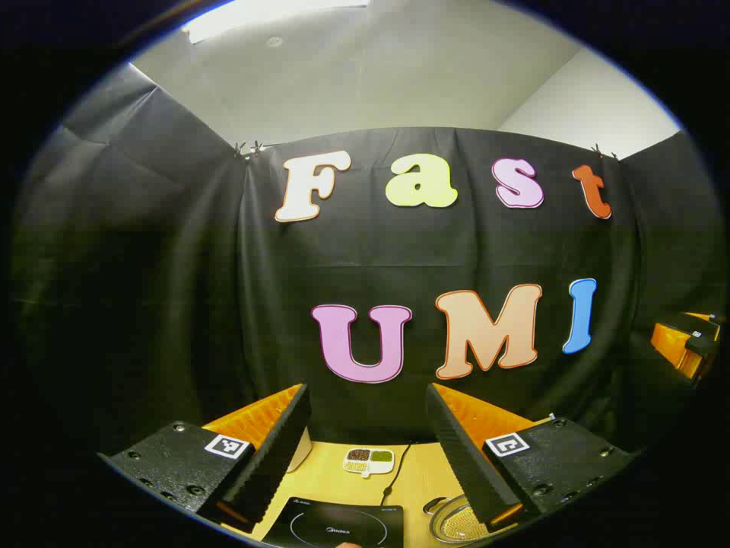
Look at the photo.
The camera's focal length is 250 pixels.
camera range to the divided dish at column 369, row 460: 21.0 inches.
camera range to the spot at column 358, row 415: 26.3 inches.
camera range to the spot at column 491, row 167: 29.4 inches.
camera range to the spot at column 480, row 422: 3.6 inches.
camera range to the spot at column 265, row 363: 29.8 inches.
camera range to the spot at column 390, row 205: 31.0 inches.
